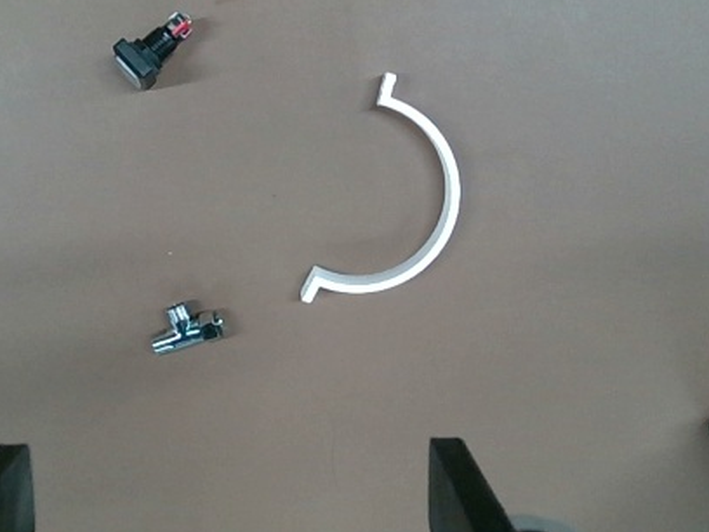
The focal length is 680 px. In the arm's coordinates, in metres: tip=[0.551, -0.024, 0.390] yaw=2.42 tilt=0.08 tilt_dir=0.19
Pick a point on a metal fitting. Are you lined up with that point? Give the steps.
Metal fitting: at (188, 329)
Where the gripper would land: (286, 207)
Gap right in the picture ≈ -0.082 m
Gap up in the picture ≈ -0.097 m
Picture right, in the arm's axes = (cos(yaw), sin(yaw)) = (cos(2.42), sin(2.42)) = (-0.751, 0.661)
Picture up, in the arm's axes = (-sin(yaw), cos(yaw)) = (-0.661, -0.751)
Move = gap right * picture right + gap up * picture up = -0.082 * (-0.751, 0.661) + (-0.097) * (-0.661, -0.751) = (0.126, 0.019) m
New position = tip + move = (0.551, -0.024) + (0.126, 0.019) = (0.677, -0.005) m
Distance to move = sqrt(0.126^2 + 0.019^2) = 0.127 m
Lined up (within 0.02 m)? 0.127 >= 0.02, so no
